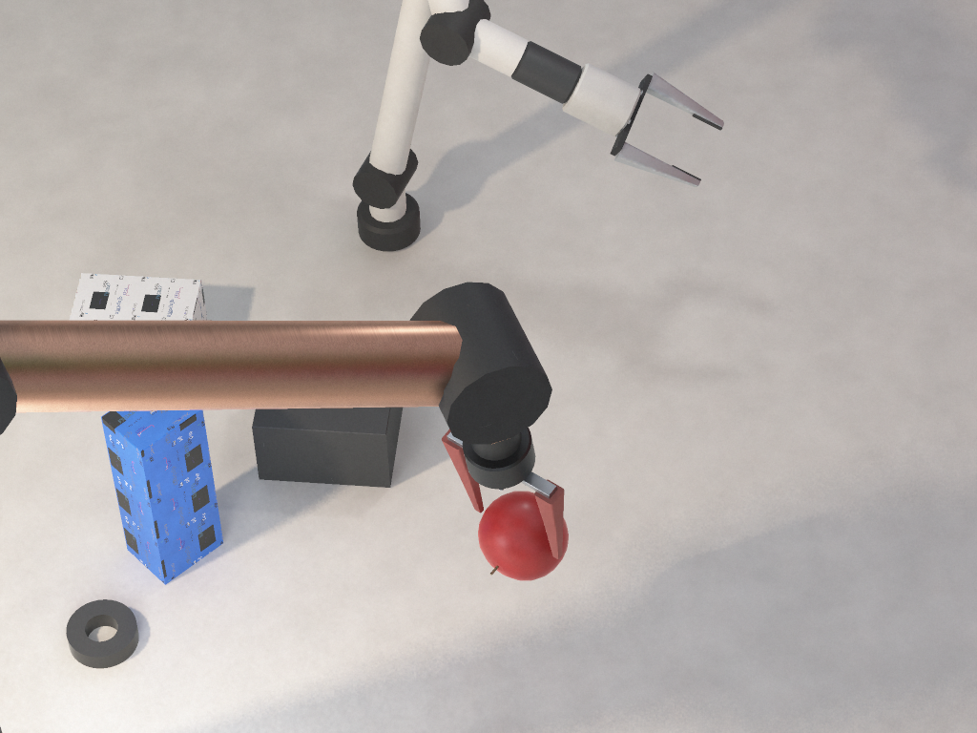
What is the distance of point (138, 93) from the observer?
3240 mm

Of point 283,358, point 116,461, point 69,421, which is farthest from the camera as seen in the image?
point 69,421

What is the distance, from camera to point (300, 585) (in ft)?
9.095

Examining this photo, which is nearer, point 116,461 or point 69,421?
point 116,461

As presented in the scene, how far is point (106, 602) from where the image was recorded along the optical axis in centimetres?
274.0

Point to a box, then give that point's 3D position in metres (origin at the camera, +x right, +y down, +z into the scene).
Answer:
(164, 487), at (-0.309, 0.115, 2.679)

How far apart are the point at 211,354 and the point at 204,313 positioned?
766 millimetres

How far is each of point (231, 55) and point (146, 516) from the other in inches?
30.11

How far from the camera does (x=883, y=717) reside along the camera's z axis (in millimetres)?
2655

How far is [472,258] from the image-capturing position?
3057 millimetres

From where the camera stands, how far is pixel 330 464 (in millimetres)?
2830

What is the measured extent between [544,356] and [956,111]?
1.951 feet

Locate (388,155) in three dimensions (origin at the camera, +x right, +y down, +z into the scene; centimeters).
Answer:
(-10.5, -22.3, 296.4)

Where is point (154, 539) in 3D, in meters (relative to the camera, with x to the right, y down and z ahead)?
(-0.325, 0.168, 2.726)

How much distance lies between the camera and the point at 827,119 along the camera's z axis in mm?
3185

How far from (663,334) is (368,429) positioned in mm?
371

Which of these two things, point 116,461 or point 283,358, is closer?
point 283,358

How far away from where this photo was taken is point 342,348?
226.2 cm
